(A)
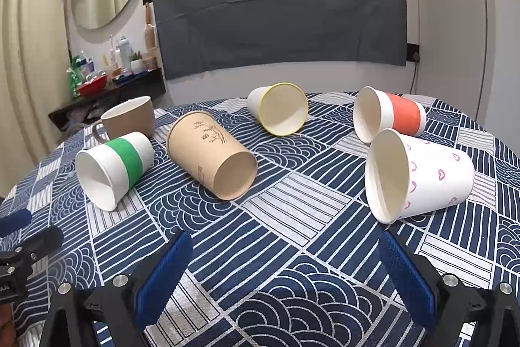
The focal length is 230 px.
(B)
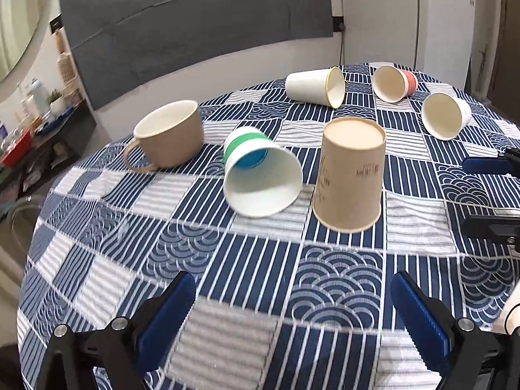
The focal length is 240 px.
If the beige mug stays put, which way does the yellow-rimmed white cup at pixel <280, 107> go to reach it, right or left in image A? left
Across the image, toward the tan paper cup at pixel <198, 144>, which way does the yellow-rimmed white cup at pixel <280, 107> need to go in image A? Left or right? left
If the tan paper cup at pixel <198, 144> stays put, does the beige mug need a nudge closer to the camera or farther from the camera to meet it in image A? closer
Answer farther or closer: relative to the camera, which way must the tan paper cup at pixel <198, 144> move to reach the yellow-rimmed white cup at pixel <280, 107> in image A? farther
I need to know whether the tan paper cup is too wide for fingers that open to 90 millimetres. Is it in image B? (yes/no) no
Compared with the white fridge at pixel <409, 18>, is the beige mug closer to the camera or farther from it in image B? closer
